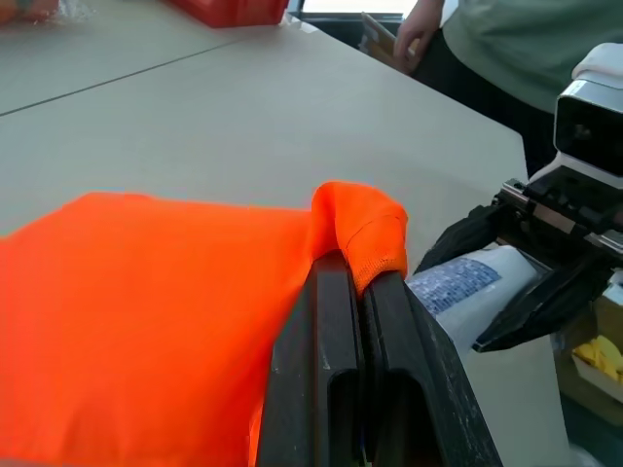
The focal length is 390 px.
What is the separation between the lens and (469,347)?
0.144 metres

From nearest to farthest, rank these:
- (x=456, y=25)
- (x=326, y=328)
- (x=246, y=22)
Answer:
(x=326, y=328), (x=246, y=22), (x=456, y=25)

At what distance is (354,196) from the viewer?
9.1cm

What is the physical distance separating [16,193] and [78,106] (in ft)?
0.342

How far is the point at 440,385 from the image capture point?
0.195 feet

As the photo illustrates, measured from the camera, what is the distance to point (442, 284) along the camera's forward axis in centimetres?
14.1

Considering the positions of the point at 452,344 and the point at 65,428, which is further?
the point at 65,428

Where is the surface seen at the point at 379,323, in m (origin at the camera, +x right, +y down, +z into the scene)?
(0.012, 0.015, 0.066)

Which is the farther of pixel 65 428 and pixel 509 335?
pixel 509 335

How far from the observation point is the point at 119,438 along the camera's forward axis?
97mm

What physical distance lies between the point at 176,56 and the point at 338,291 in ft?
1.258

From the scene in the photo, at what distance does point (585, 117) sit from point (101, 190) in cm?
24.3

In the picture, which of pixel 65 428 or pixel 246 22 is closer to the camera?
pixel 65 428

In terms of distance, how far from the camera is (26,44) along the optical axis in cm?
30.5

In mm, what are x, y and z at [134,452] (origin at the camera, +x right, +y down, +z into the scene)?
(-43, 54, 94)

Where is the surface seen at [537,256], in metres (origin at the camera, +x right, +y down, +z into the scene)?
(0.116, 0.011, 0.192)

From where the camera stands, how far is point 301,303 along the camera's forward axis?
0.071 metres

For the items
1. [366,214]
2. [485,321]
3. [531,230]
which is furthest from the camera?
[531,230]

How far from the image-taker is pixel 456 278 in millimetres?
146

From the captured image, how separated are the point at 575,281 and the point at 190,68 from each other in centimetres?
35.8

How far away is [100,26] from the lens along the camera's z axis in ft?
1.201

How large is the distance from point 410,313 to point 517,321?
0.105 meters

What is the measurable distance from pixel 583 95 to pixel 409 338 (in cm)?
15.1
